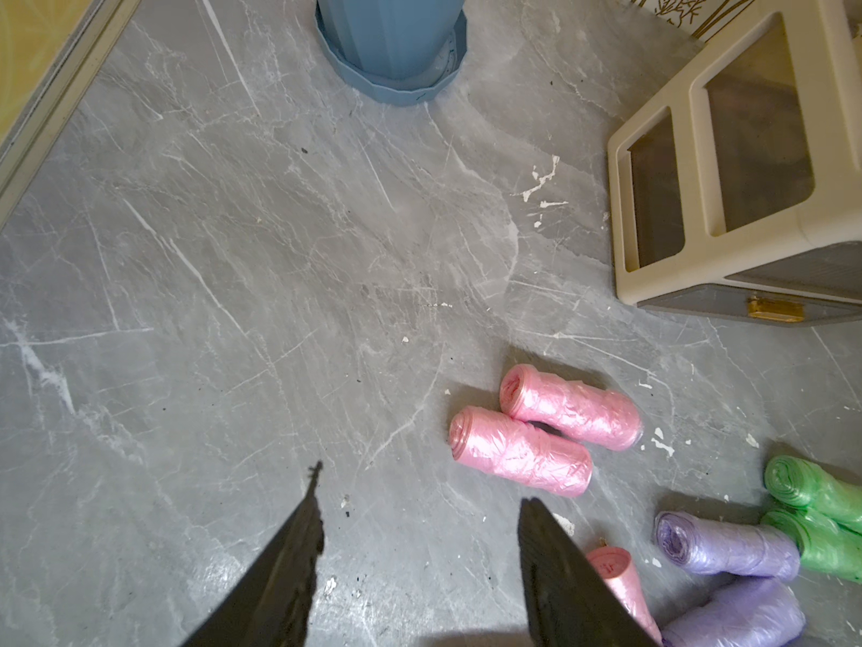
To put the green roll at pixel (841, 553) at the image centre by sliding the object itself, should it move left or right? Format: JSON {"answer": "left"}
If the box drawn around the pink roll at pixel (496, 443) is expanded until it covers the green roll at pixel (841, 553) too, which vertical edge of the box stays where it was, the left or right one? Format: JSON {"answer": "left"}
